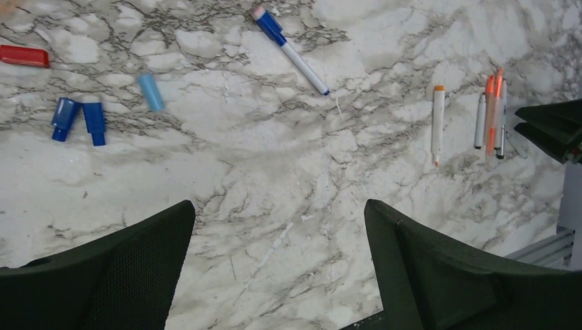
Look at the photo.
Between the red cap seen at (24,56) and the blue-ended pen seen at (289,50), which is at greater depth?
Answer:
the blue-ended pen
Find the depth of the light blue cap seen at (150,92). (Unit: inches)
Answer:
9.8 in
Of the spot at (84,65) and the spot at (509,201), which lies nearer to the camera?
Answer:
the spot at (84,65)
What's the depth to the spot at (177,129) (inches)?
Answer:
10.7 in
